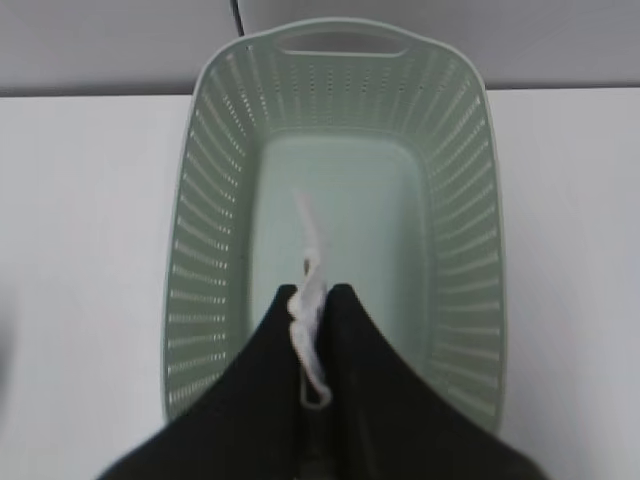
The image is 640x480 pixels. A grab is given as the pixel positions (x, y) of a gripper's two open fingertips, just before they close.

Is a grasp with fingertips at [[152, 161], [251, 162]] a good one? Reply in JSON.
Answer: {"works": true}

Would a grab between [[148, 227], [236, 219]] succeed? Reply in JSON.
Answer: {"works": true}

